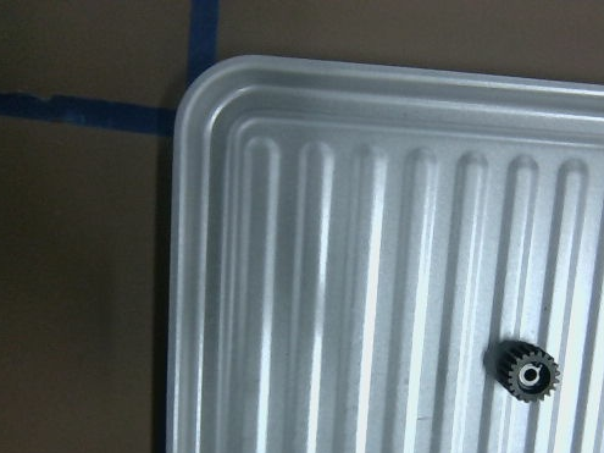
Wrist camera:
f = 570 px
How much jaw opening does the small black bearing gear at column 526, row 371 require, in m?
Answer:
0.023 metres
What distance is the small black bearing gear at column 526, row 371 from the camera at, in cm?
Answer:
22.2 centimetres
